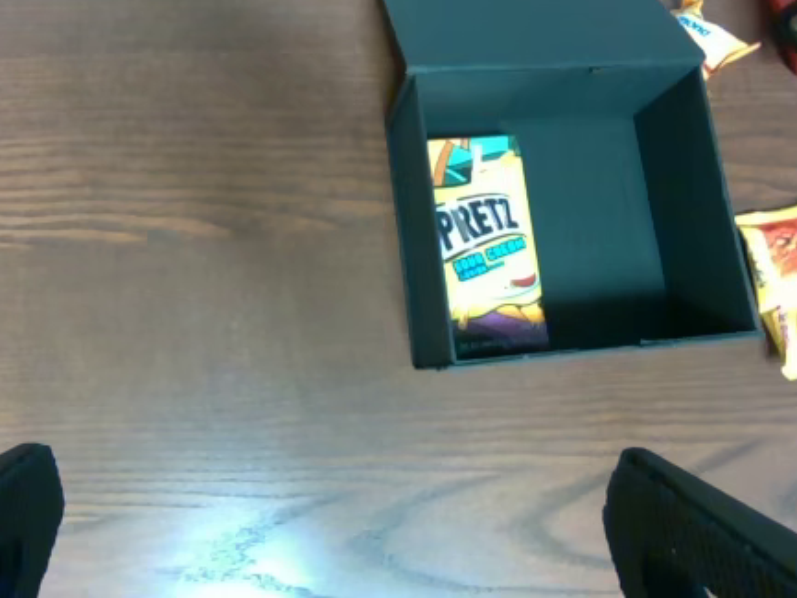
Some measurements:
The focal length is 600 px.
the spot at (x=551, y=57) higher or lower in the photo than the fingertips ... Higher.
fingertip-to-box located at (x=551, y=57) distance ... 36 cm.
